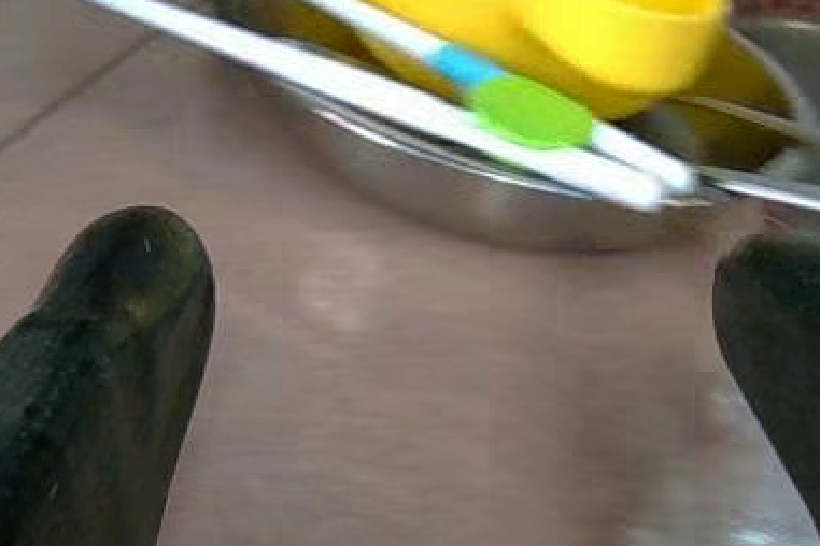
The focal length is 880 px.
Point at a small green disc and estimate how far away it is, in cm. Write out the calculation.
Location: (528, 115)
Edges: (472, 91), (588, 137)
Size in the image = √((588 - 472)² + (137 - 91)²) = 125 px
Real size ≈ 2.6 cm
Depth = focal length · real size / size in the image = 880 · 2.6 / 125 = 18.3 cm
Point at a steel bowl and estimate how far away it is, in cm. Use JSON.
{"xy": [416, 175], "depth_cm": 18.7}
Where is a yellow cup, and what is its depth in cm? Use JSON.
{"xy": [603, 24], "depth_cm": 18.4}
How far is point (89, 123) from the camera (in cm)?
20.8
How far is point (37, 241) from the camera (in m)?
0.172
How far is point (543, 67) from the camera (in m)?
0.195
